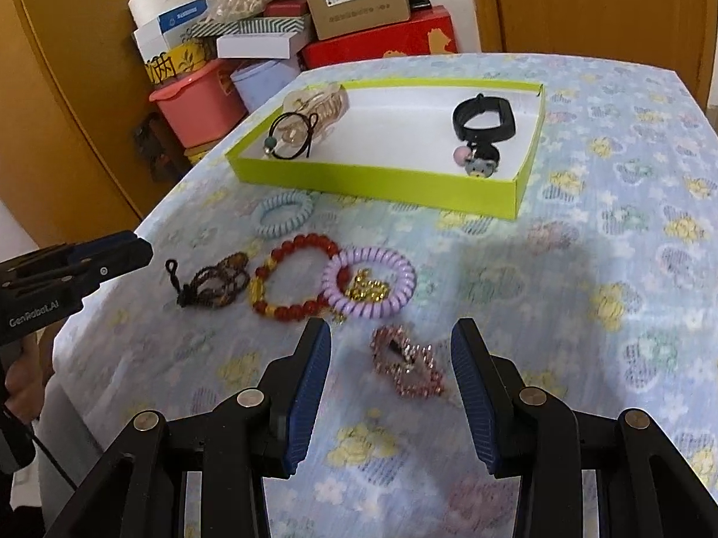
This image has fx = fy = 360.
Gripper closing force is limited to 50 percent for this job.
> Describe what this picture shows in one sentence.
A black two-fingered gripper reaches over a table with a floral cloth, where bracelets and coiled hair ties lie in front of a shallow white box with a lime-green rim, and part of another gripper shows at the left.
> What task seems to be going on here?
Small accessories seem to be getting sorted into the open box.
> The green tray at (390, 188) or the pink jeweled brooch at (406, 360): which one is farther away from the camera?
The green tray
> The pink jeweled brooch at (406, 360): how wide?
Around 2.9cm
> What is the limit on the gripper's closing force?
50 percent
